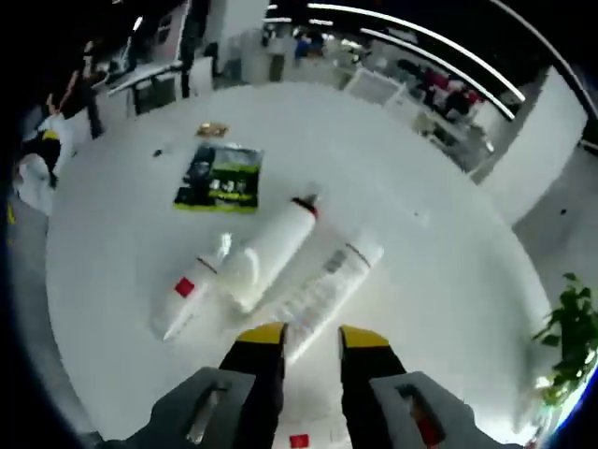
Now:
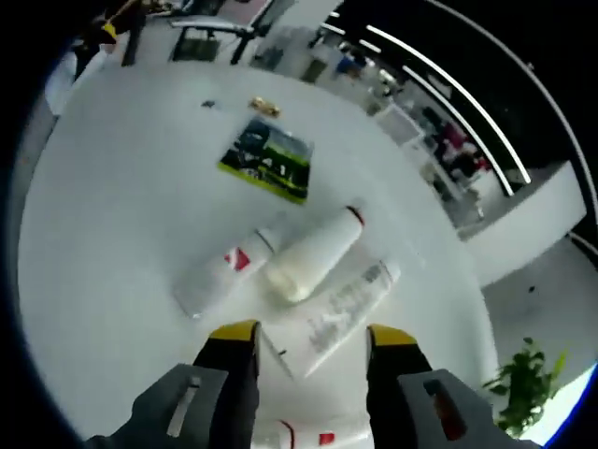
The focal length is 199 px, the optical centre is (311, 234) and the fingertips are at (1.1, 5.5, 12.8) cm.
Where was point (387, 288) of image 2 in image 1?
[361, 271]
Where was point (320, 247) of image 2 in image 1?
[259, 255]
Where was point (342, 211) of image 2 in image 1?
[285, 208]
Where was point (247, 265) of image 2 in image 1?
[192, 290]
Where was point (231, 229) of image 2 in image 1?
[186, 259]
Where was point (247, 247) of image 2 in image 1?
[190, 274]
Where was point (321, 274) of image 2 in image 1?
[268, 280]
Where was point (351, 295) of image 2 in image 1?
[310, 292]
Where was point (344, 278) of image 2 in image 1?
[305, 273]
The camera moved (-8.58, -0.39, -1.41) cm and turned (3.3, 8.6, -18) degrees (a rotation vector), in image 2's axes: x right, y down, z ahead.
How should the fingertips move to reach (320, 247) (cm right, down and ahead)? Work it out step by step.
In image 1: (259, 255)
Lens distortion: small
Without the rotation = (259, 255) rotated by (-3.3, -8.6, 18) degrees = (219, 245)
Parallax in x = 219 - 320 = -101 px
Pixels from centre = 219 - 311 = -92 px
Depth = (focal length × move right - pixels from centre × move ahead) / parallax = (199 × (-8.58) - (-92) × (-1.41)) / (-101) = (-1707.42 - 129.72) / (-101) = -1837.14 / (-101) = 18.2 cm
Right of the camera = (x - centre x) × depth / focal length = (320 - 311) × 18.2 / 199 = 0.8 cm
Down from the camera = (y - centre y) × depth / focal length = (247 - 234) × 18.2 / 199 = 1.2 cm
Offset = (right, down, depth) - fingertips = (0.8, 1.2, 18.2) - (1.1, 5.5, 12.8) = (-0.3, -4.3, 5.4) cm
Is that point where the fingertips would close? no
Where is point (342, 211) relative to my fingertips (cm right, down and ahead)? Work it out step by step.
In image 1: (285, 208)
Lens distortion: small
Without the rotation = (285, 208) rotated by (-3.3, -8.6, 18) degrees = (262, 207)
Parallax in x = 262 - 342 = -80 px
Pixels from centre = 262 - 311 = -49 px
Depth = (focal length × move right - pixels from centre × move ahead) / parallax = (199 × (-8.58) - (-49) × (-1.41)) / (-80) = (-1707.42 - 69.09) / (-80) = -1776.51 / (-80) = 22.2 cm
Right of the camera = (x - centre x) × depth / focal length = (342 - 311) × 22.2 / 199 = 3.5 cm
Down from the camera = (y - centre y) × depth / focal length = (211 - 234) × 22.2 / 199 = -2.6 cm
Offset = (right, down, depth) - fingertips = (3.5, -2.6, 22.2) - (1.1, 5.5, 12.8) = (2.4, -8.1, 9.4) cm
Is that point where the fingertips would close? no
